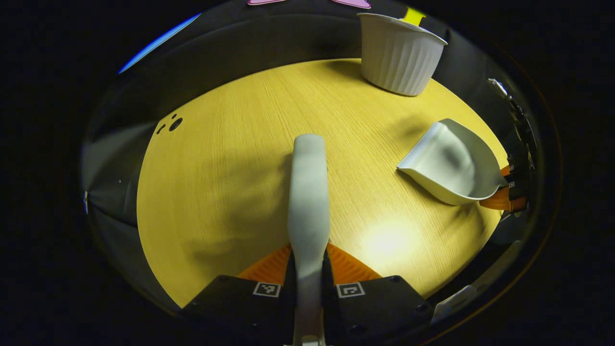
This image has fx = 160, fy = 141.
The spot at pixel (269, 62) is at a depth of 29.9 cm.
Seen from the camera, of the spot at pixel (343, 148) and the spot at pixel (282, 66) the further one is the spot at pixel (282, 66).
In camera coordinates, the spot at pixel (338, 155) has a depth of 19.8 cm.
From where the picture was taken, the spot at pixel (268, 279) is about 7.8 cm away.
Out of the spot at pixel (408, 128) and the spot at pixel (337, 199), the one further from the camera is the spot at pixel (408, 128).
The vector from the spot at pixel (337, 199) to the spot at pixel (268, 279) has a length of 12.6 cm.
